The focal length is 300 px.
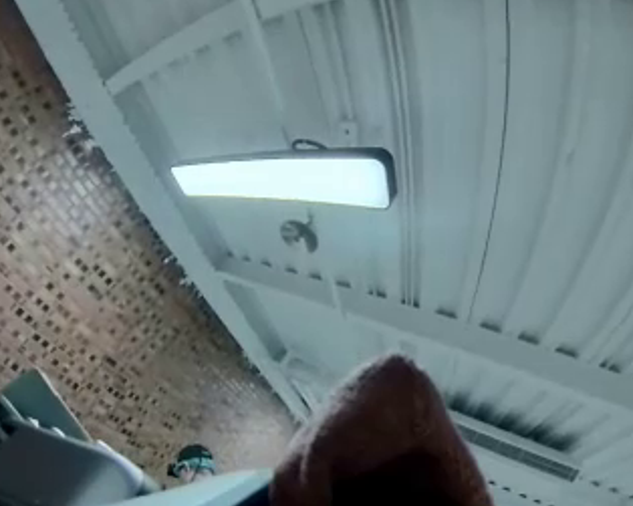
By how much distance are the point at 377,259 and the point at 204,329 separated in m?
1.724

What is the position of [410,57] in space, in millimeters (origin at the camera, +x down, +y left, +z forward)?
(-685, -323, 996)

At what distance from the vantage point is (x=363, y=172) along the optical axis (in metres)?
0.916

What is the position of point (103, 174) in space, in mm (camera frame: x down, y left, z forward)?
(-549, 1312, 1692)

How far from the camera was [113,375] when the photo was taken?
1.862m

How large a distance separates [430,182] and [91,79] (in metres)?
1.962

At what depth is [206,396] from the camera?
268.2cm

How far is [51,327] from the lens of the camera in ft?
4.856

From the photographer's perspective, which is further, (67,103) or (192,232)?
(192,232)

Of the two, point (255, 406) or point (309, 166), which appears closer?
point (309, 166)

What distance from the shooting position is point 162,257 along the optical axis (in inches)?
83.96

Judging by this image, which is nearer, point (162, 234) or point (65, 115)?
point (65, 115)

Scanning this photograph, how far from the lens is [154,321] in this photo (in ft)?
6.991

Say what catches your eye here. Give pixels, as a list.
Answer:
- cloth [349,492]

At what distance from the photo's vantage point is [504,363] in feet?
4.651

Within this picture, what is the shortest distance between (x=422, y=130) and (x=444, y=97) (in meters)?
0.152

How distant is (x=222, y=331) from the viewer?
276.3 centimetres

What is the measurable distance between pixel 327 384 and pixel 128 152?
274.7 cm
